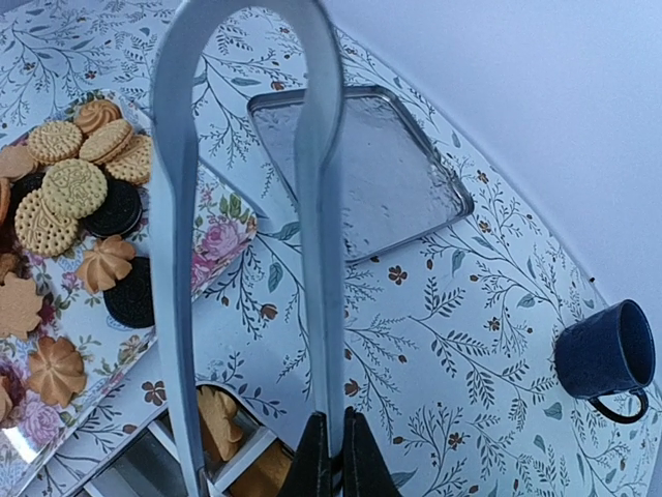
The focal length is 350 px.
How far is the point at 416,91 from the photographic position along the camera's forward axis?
0.444 m

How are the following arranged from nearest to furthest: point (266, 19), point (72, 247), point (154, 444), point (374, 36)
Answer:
1. point (154, 444)
2. point (72, 247)
3. point (266, 19)
4. point (374, 36)

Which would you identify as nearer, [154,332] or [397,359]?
[154,332]

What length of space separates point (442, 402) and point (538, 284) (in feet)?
0.619

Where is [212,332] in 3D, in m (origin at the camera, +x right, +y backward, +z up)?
(-0.077, -0.215, -0.056)

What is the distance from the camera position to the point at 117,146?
0.218 m

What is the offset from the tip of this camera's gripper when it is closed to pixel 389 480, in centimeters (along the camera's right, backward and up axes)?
(1.0, 3.3, 0.4)

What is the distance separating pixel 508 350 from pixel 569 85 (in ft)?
0.993

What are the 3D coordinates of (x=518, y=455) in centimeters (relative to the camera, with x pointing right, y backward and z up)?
(16.3, -24.1, -18.2)

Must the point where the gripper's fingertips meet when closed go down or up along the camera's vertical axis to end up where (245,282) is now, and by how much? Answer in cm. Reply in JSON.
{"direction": "up", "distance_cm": 2.8}

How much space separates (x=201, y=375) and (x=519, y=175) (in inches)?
17.14

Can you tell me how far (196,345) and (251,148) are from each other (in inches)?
6.74

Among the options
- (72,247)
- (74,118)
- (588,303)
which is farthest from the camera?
(588,303)

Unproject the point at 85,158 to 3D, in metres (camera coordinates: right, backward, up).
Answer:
(-0.181, -0.209, 0.064)

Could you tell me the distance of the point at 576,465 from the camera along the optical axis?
0.830ft

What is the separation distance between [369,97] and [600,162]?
0.292 meters

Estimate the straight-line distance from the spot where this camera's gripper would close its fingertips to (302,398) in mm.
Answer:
131

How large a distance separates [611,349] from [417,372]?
183mm

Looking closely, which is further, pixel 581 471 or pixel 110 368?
pixel 581 471

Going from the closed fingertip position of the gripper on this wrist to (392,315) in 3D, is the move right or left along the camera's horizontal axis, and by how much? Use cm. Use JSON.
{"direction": "right", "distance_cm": 4.5}

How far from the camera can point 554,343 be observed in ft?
1.025

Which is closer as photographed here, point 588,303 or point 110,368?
point 110,368

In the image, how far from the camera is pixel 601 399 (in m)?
0.302

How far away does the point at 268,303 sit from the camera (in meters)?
0.237

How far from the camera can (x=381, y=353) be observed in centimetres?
24.7

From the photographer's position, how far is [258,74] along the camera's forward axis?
341 millimetres

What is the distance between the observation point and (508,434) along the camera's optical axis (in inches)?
9.75
